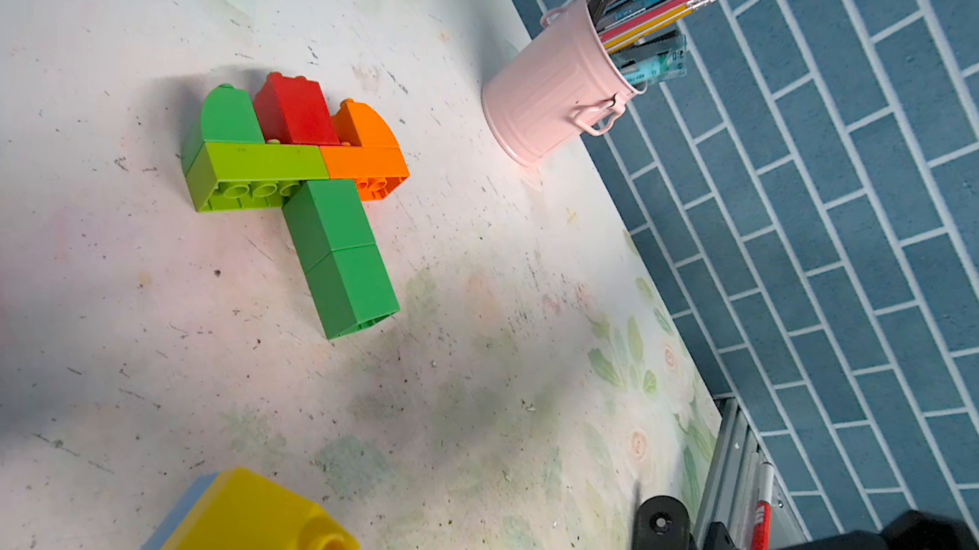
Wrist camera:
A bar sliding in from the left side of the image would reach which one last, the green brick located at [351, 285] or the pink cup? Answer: The pink cup
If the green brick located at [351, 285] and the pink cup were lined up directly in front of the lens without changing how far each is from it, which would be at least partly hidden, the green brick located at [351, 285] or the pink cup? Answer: The pink cup
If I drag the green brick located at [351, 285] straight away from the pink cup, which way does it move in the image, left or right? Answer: Left
